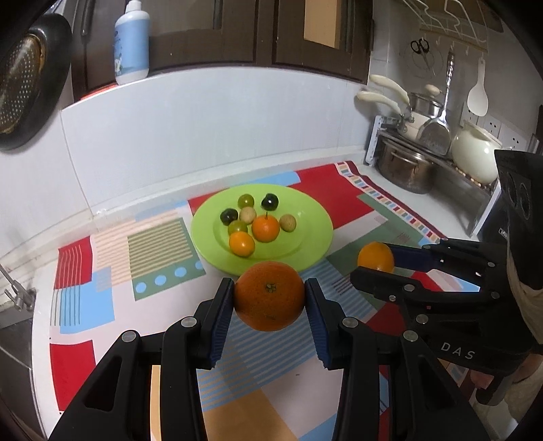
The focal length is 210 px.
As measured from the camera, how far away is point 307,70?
38.2cm

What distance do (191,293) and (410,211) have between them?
468mm

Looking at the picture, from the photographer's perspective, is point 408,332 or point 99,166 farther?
point 99,166

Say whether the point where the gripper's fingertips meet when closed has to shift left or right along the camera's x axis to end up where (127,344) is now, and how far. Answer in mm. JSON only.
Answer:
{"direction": "left", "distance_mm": 54}

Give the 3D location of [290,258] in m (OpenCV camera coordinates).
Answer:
(0.028, 0.037, 0.271)

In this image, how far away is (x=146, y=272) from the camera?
251mm

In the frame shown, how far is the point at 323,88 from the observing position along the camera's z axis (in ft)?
1.209

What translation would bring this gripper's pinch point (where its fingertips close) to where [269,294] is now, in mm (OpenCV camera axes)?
(1, -3, -30)

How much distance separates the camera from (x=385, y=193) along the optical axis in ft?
1.476

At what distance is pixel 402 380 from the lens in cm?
4.5

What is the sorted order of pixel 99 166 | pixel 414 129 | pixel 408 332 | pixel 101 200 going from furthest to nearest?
pixel 414 129 → pixel 101 200 → pixel 99 166 → pixel 408 332

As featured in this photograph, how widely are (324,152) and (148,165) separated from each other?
39.7cm

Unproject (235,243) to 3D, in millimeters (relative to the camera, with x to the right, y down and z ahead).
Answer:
(-43, 17, 266)

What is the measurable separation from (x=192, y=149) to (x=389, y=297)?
348 millimetres

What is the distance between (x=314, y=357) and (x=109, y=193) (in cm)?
38.8

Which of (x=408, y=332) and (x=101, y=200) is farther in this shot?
(x=101, y=200)

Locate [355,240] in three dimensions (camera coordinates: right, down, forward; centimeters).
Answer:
(14.1, 1.7, 31.9)

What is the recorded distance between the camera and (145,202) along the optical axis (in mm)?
315

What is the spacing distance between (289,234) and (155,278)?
0.205 meters

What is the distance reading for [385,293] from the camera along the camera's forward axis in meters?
0.111

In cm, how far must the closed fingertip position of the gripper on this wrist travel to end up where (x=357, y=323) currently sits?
6.7

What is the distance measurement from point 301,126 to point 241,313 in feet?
1.365

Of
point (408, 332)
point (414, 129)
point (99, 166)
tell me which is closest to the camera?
point (408, 332)

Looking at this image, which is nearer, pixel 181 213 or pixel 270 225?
pixel 270 225

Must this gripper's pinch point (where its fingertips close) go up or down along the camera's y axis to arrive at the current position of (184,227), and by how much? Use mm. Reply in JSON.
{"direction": "up", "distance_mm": 39}

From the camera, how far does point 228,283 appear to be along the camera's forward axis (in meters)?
0.110

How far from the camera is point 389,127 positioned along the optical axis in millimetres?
486
